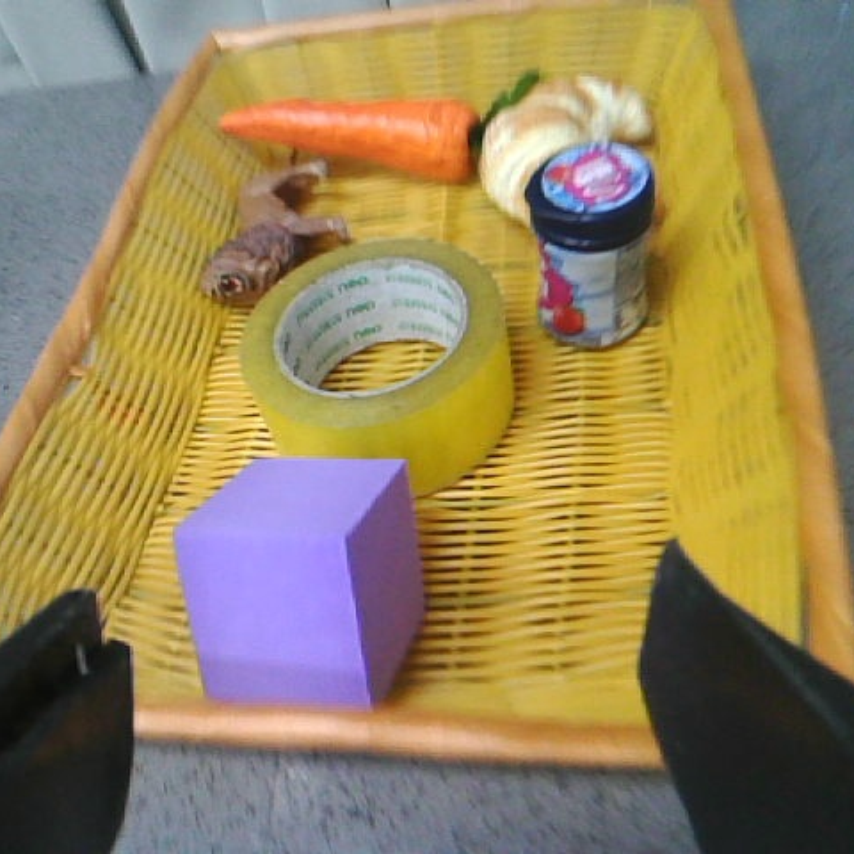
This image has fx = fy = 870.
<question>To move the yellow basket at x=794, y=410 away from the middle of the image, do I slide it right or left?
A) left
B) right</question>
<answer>B) right</answer>
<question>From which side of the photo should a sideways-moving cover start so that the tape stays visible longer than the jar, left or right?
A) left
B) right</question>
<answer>B) right</answer>
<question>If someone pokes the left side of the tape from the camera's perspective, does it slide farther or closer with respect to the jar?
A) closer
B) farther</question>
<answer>A) closer</answer>
